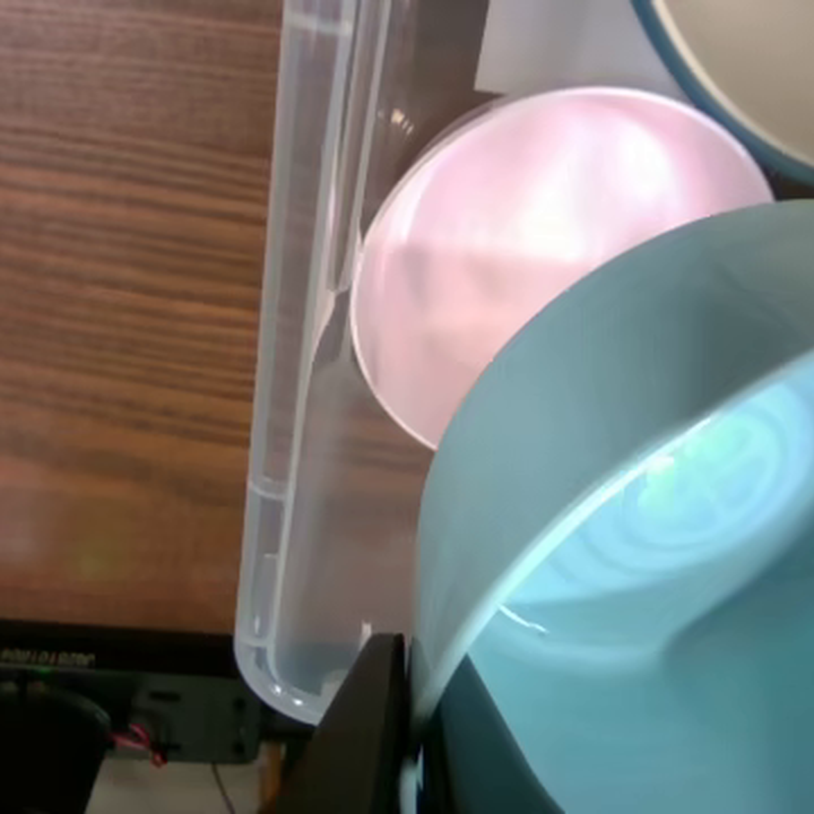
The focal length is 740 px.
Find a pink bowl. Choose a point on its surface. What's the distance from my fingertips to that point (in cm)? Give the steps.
Where the fingertips would meet: at (414, 668), depth: about 9.5 cm
Pink bowl: at (584, 168), depth: about 22.5 cm
Ahead = object depth - fingertip depth = 22.5 - 9.5 = 13.0 cm
Right of the fingertips: about 5.1 cm
Down from the fingertips: about -10.7 cm
Total distance = sqrt(ahead^2 + right^2 + down^2) = sqrt(13.0^2 + 5.1^2 + (-10.7)^2) = 17.6 cm
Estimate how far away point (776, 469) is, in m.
0.134
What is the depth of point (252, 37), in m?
0.216
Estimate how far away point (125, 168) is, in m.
0.236
